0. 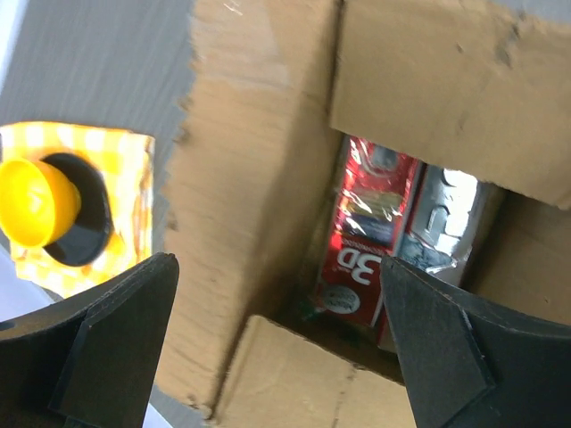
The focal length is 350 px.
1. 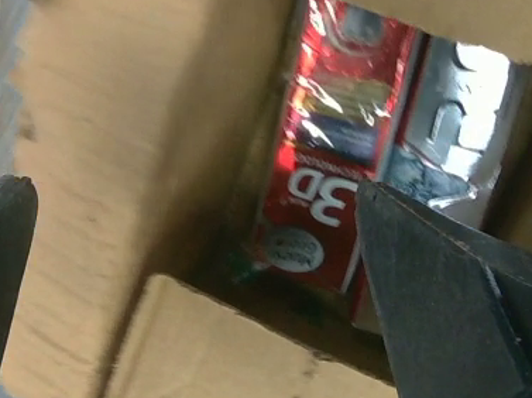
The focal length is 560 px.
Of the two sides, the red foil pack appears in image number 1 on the right.
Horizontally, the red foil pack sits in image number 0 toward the right.
